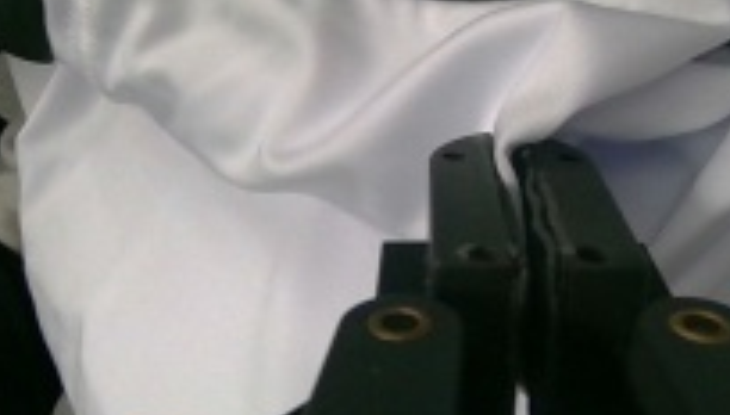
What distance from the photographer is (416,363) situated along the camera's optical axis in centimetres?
6.5

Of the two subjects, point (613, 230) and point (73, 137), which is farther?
point (73, 137)

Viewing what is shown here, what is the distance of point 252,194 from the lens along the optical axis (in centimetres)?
18.4

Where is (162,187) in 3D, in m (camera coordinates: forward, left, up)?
(0.205, 0.052, 0.006)

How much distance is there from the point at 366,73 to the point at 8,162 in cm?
31.9

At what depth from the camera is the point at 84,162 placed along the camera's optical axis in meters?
0.231

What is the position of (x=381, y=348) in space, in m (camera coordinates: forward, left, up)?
(0.067, -0.001, -0.012)

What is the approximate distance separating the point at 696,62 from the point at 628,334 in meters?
0.047

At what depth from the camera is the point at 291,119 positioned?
0.414 ft

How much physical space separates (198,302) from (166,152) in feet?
0.152

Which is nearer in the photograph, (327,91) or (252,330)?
(327,91)

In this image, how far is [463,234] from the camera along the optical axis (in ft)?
0.265

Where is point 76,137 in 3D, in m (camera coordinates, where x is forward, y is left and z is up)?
(0.238, 0.086, 0.021)

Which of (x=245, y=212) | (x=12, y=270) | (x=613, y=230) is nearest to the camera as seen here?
(x=613, y=230)

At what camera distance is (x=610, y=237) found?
0.076 meters

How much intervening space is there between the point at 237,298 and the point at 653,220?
0.099 meters

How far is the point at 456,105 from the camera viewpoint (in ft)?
0.370

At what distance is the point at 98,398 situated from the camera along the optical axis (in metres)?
0.195

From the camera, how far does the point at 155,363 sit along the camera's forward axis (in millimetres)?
186

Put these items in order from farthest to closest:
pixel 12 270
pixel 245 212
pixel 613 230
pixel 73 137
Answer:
pixel 12 270 > pixel 73 137 > pixel 245 212 > pixel 613 230

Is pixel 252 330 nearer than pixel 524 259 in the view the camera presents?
No

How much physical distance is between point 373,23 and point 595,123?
1.57 inches

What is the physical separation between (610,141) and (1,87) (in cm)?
51.5
